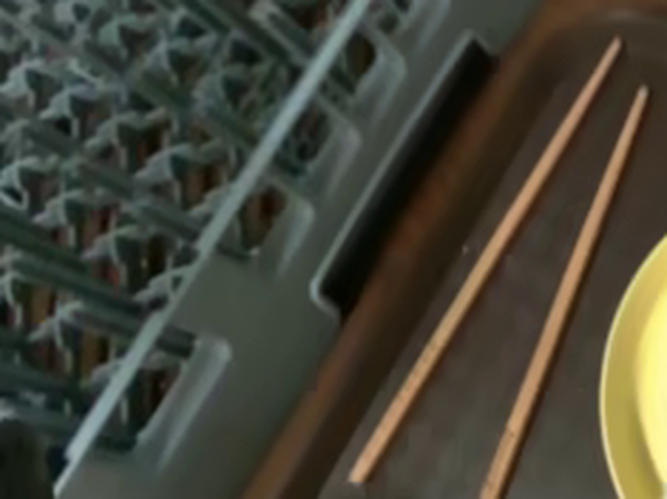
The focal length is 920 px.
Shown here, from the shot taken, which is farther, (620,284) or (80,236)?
(80,236)

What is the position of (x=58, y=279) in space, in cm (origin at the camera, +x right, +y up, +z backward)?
(-14.9, -1.5, -54.6)

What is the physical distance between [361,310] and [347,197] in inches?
2.41

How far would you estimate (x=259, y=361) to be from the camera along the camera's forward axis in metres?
0.434

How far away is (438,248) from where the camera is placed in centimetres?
44.6

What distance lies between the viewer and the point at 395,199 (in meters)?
0.462

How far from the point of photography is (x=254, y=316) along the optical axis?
1.385ft

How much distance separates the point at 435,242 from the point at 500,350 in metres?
0.066

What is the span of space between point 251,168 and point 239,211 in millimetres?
18

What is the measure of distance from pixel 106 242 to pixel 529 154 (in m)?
0.246

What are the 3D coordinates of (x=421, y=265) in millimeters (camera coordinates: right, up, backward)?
(44, -7, -449)

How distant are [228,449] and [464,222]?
15.1 cm

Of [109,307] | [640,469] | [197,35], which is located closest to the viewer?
[640,469]

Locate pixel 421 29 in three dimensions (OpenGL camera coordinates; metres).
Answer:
(0.042, 0.103, -0.426)

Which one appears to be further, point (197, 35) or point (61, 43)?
point (61, 43)

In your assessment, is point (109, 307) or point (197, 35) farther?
point (197, 35)

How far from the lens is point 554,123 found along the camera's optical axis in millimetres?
434

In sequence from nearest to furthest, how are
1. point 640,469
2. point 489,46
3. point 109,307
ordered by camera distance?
point 640,469, point 489,46, point 109,307

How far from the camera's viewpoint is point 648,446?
36.0 cm

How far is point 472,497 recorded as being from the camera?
1.305 feet

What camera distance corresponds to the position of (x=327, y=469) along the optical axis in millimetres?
441

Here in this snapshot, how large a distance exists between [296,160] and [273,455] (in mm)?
145

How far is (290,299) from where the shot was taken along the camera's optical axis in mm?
433
